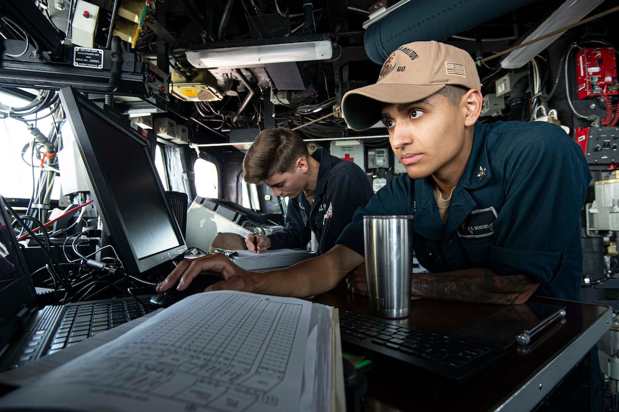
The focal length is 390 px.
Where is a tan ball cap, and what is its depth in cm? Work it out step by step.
Pixel: (409, 80)
Endpoints: (342, 110), (468, 53)
Size in the image = √((468 - 342)² + (110 - 53)²) = 138 px
Actual size ≈ 27.1 cm
Depth = focal length · actual size / size in the image = 390 · 27.1 / 138 = 76.6 cm
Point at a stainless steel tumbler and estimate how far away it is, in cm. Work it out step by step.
Pixel: (388, 263)
Endpoints: (387, 216), (392, 318)
Size in the image = √((392 - 387)² + (318 - 216)²) = 102 px
Actual size ≈ 15.3 cm
Depth = focal length · actual size / size in the image = 390 · 15.3 / 102 = 58.5 cm
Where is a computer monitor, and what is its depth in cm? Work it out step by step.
Pixel: (123, 186)
Endpoints: (71, 87), (160, 262)
Size in the image = √((160 - 71)² + (262 - 87)²) = 196 px
Actual size ≈ 38.8 cm
Depth = focal length · actual size / size in the image = 390 · 38.8 / 196 = 77.2 cm
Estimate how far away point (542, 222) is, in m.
0.685
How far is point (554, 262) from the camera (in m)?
0.661
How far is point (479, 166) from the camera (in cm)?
81.2
